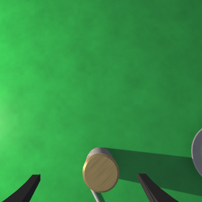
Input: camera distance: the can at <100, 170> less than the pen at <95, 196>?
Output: Yep.
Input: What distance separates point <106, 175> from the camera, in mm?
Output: 276
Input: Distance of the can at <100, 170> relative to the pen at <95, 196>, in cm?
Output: 14.1
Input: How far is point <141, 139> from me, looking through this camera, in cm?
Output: 40.9
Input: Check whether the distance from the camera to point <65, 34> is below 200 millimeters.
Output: Nope.
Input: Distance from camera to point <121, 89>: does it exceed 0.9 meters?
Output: Nope.
